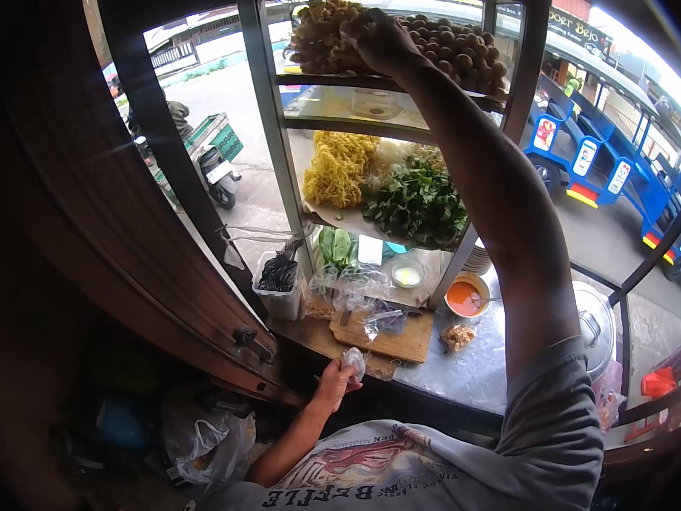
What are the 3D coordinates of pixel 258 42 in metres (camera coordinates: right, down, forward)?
(-0.111, -0.296, 0.261)

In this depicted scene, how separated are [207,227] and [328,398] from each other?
0.40m

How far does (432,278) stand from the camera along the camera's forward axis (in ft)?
2.50

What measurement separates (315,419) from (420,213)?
1.513ft

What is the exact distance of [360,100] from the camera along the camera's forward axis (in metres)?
0.41

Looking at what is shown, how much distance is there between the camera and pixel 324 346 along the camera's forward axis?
68.8 cm

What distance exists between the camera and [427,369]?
63.9 cm

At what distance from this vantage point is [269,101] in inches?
13.67

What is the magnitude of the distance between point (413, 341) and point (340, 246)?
34.5 cm

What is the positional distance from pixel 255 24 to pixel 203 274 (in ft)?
1.29

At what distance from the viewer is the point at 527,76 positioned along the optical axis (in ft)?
0.65

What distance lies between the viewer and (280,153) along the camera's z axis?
427 mm

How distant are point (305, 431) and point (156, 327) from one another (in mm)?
379

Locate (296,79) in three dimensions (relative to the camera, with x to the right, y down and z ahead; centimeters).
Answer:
(-6.8, -27.8, 34.4)

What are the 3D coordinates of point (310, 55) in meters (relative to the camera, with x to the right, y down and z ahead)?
(-0.050, -0.358, 0.367)

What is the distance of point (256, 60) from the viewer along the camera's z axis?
285 millimetres

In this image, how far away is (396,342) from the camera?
0.67 meters

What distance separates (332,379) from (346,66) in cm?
58.2
